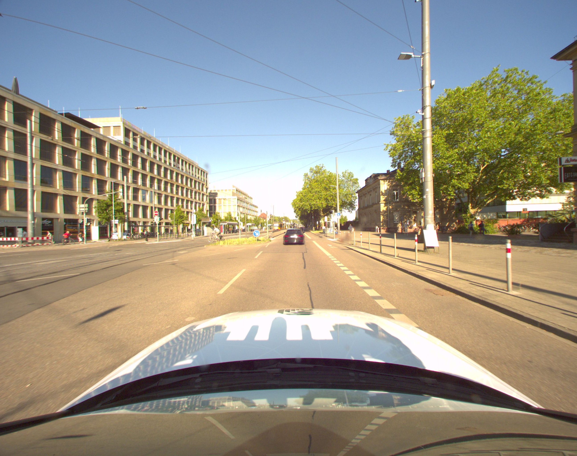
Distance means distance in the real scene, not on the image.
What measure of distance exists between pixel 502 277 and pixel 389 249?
25.4ft

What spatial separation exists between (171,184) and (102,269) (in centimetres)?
6086

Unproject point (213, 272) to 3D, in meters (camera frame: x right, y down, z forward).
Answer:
(-2.79, 1.60, 7.62)

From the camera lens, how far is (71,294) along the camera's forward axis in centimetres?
516

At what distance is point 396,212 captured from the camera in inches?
1525

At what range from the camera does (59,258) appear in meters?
12.2

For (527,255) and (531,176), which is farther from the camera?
(531,176)

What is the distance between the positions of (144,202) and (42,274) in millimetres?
50798

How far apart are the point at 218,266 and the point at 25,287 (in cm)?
517

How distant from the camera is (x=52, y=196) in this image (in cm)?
3233

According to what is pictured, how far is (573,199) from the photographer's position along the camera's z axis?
11.4 m

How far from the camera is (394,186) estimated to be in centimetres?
3860

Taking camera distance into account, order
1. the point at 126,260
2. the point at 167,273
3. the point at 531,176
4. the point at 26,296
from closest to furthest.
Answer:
the point at 26,296 → the point at 167,273 → the point at 126,260 → the point at 531,176

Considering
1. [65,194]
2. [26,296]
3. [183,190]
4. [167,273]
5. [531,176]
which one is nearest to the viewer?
[26,296]

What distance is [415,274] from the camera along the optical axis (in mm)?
6775

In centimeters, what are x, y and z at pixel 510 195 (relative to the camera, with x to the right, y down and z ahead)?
(3385, -473, 3358)

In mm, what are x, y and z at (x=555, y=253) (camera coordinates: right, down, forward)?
(11026, 1095, 9065)

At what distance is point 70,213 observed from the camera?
1358 inches

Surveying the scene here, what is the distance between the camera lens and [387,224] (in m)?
38.5

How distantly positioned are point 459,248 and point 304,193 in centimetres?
4401

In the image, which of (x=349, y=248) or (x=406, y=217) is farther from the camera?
(x=406, y=217)

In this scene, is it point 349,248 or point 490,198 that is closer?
point 349,248

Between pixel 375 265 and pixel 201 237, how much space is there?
33.1 m
